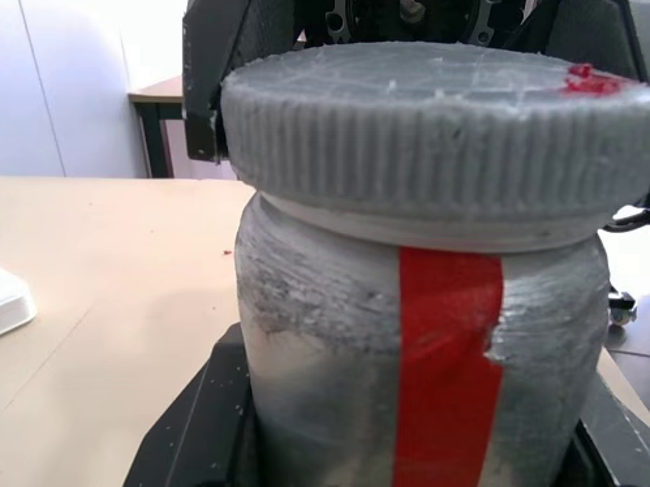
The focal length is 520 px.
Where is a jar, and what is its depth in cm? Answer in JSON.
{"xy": [413, 412], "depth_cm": 5.5}
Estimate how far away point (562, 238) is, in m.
0.054
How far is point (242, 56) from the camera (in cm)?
7.2
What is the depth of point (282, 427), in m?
0.061
